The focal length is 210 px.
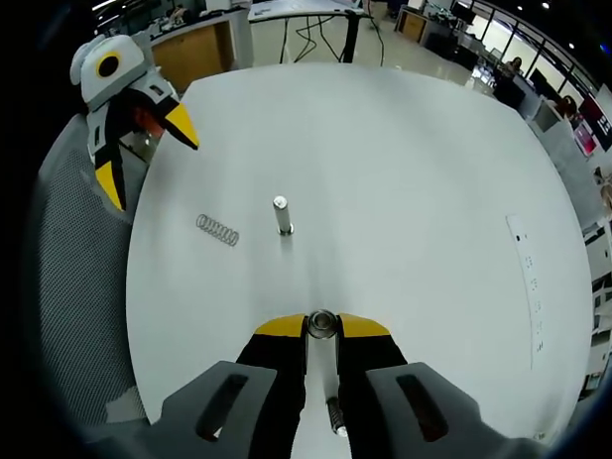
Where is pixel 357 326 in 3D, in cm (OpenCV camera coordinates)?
(2.5, 4.8, 9.4)

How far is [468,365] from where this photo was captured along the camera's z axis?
0.497 feet

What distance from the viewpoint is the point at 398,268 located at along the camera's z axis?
20.4 cm

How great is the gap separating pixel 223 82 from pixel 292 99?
190mm

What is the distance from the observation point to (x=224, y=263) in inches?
8.06

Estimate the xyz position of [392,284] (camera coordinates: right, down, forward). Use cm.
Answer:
(8.8, 5.6, 19.7)

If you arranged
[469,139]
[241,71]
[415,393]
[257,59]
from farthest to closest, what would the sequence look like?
[257,59] → [241,71] → [469,139] → [415,393]

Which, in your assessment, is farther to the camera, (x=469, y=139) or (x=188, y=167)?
(x=469, y=139)

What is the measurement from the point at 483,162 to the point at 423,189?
201 mm

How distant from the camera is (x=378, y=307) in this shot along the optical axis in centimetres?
18.8

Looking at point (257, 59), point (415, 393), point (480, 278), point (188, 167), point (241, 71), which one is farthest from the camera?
point (257, 59)

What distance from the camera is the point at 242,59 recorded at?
1.639 meters

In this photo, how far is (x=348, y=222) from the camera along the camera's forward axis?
225mm

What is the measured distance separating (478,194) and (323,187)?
0.825 feet

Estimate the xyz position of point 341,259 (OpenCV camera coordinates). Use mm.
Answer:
(36, 30, 208)

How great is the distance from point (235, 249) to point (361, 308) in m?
0.140

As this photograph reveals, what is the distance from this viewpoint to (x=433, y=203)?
0.778ft

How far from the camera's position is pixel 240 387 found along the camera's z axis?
0.162ft

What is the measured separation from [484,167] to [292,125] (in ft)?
1.170

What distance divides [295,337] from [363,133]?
293mm

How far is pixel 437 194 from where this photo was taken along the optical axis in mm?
243

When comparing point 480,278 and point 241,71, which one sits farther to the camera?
point 241,71

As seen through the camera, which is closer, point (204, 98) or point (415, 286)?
point (415, 286)
